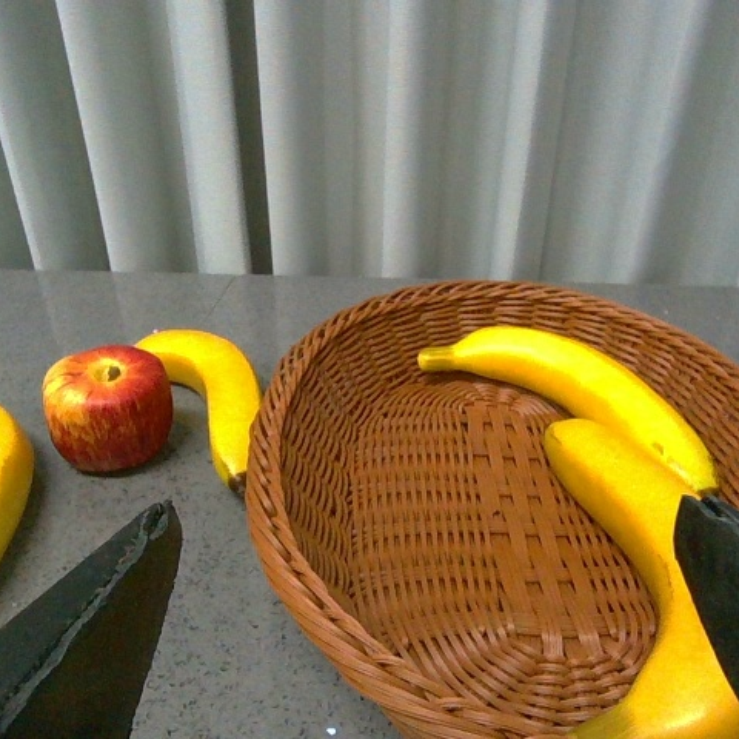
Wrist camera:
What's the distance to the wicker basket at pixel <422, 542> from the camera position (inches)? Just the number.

11.6

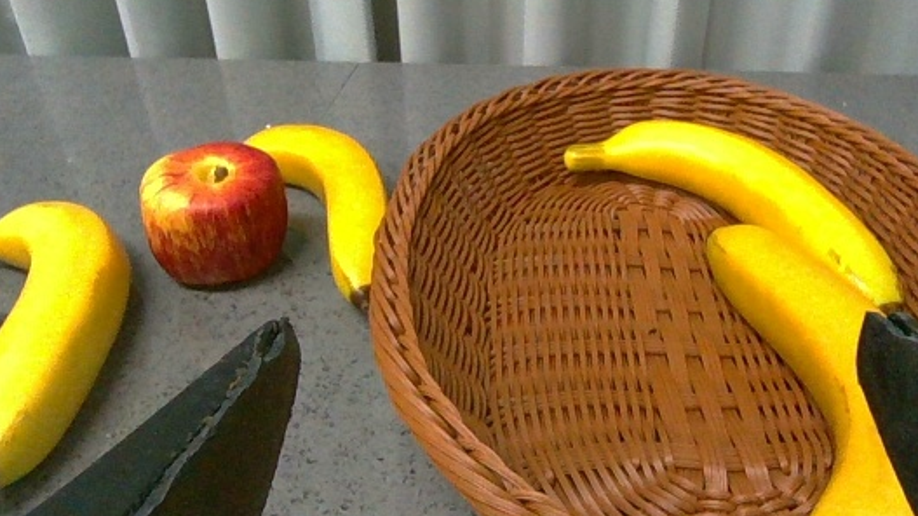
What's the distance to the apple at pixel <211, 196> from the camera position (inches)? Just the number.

13.3

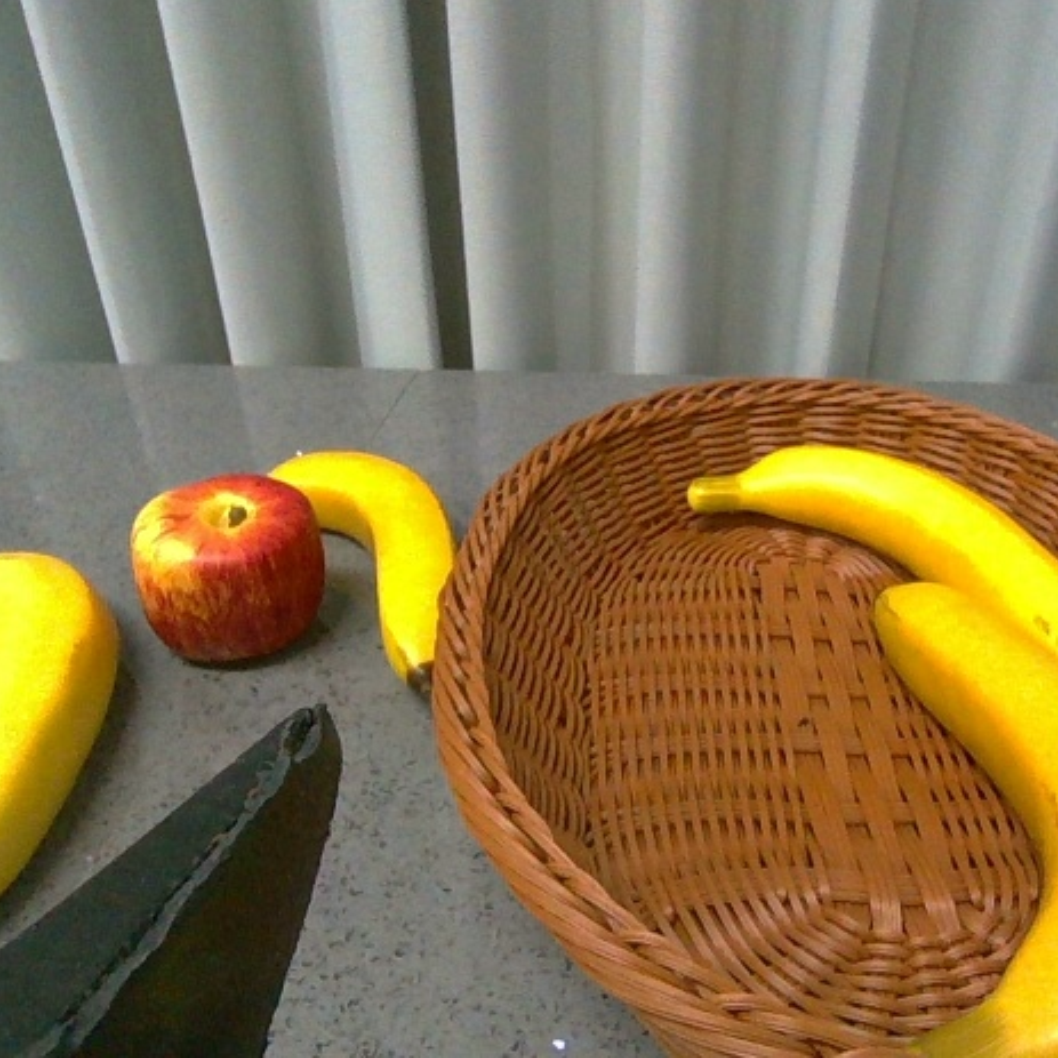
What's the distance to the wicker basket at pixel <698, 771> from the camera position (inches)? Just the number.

11.6

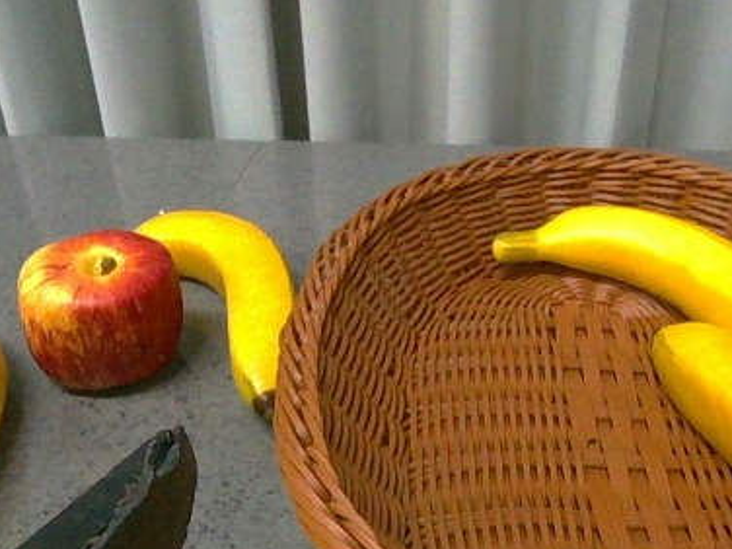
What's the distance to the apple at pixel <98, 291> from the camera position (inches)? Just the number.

13.3

